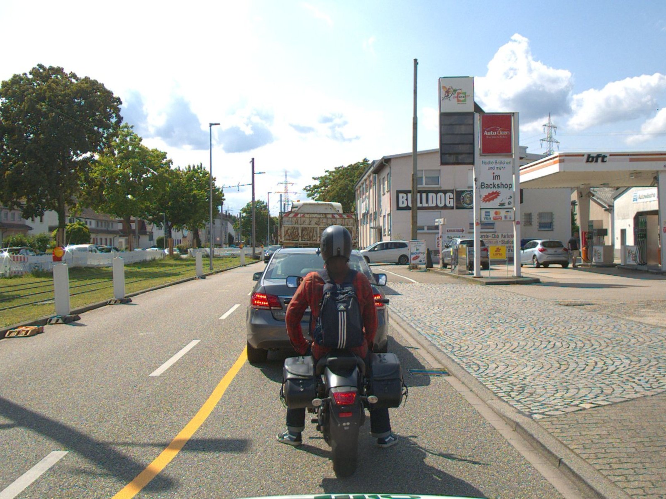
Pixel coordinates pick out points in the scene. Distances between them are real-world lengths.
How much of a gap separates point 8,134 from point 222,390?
3843 centimetres

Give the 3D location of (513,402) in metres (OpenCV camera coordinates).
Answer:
(1.75, 1.41, 6.50)

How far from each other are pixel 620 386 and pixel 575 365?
4.29 feet

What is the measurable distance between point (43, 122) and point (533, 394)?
3883cm

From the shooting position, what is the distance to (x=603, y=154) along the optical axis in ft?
94.0

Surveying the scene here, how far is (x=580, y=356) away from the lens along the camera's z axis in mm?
8799

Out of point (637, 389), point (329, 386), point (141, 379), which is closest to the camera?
point (329, 386)

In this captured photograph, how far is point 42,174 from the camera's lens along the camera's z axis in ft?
123

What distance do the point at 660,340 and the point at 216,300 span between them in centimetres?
1176

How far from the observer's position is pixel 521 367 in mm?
8281

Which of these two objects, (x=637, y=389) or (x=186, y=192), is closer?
(x=637, y=389)

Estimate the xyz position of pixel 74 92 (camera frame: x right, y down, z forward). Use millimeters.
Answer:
(-14979, -8638, 38828)

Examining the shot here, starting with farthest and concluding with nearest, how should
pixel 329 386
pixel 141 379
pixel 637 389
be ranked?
1. pixel 141 379
2. pixel 637 389
3. pixel 329 386

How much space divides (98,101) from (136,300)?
925 inches

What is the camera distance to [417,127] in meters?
36.8

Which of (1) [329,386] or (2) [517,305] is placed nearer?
(1) [329,386]

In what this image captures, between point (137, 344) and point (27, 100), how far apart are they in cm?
3183

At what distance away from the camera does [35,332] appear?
40.0 feet

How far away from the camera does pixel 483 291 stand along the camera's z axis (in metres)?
19.6

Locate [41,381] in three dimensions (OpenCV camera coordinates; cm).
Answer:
(-343, 148, 789)

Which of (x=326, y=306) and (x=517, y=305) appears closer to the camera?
(x=326, y=306)

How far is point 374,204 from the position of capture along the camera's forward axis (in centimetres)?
6394

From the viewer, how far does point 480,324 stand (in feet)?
40.6
